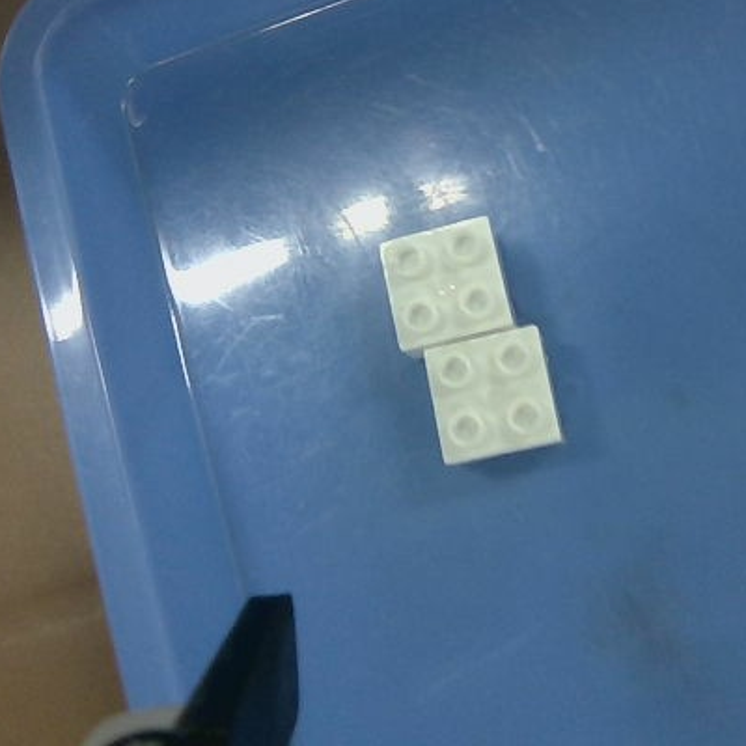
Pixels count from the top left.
(1) How far would my fingertips travel in a straight line to get to the block near 489,381, in cm? A rough figure will do.
Solution: 8 cm
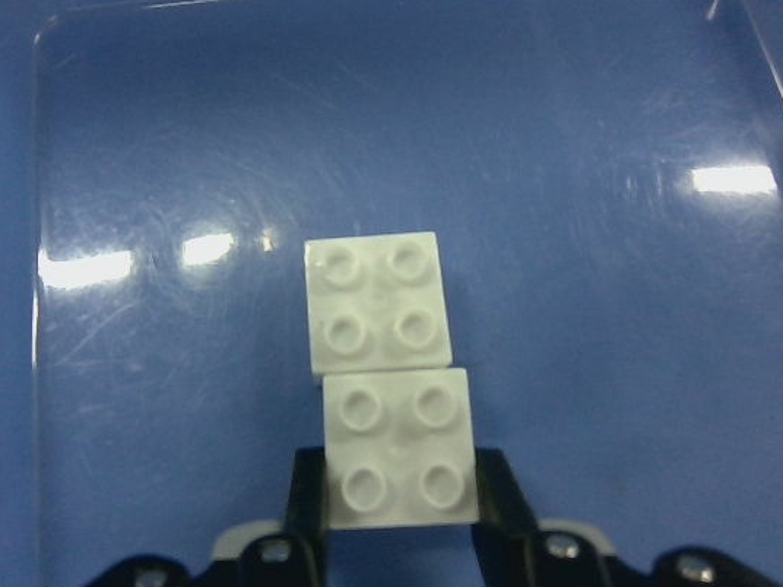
(2) How far would my fingertips travel in a straight line to get to the block near 396,428, in cm? A rough figure will do.
Solution: 3 cm
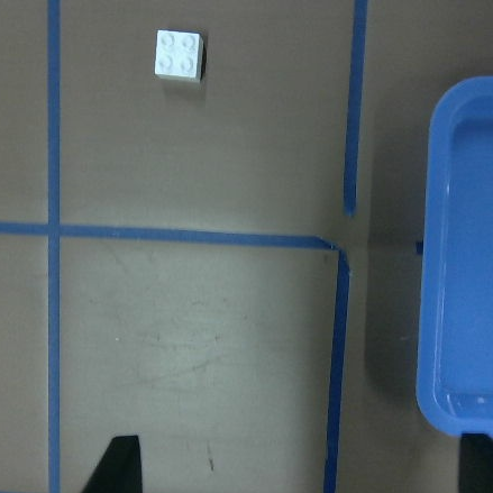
(3) How far would my fingertips travel in a straight line to get to the block near 177,57, in cm? A rough figure will do.
Solution: 32 cm
